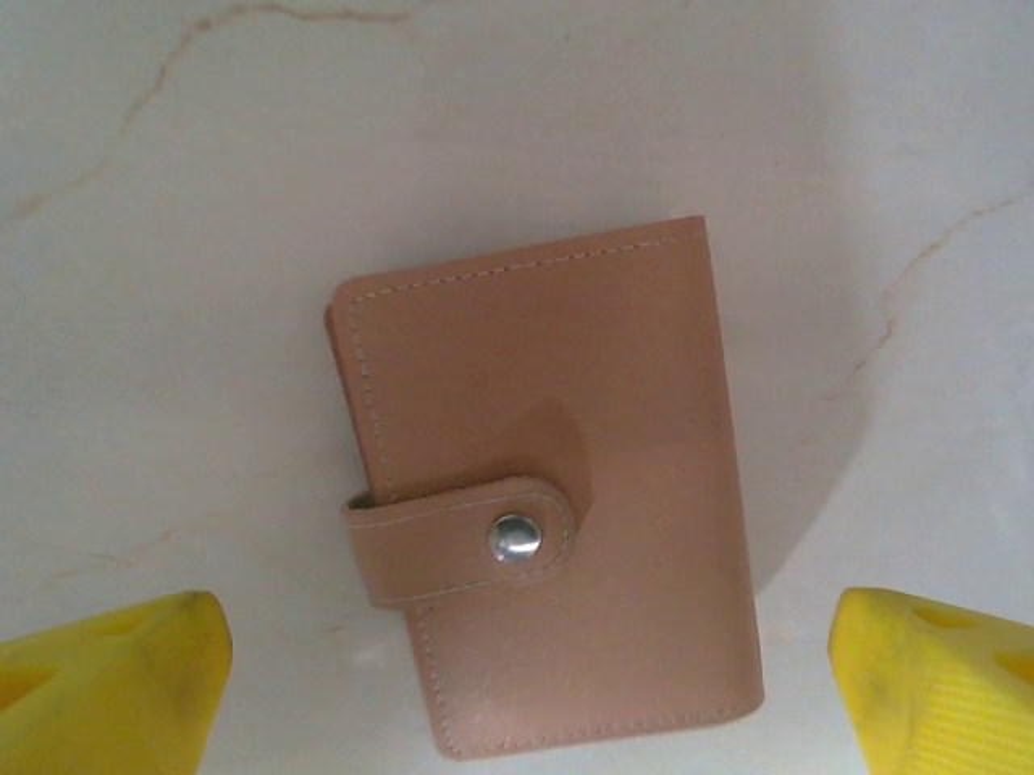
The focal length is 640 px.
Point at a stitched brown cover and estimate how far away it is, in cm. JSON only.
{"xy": [561, 364], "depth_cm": 11.8}
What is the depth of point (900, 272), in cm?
14.2
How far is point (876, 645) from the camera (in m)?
0.083
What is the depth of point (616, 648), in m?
0.128
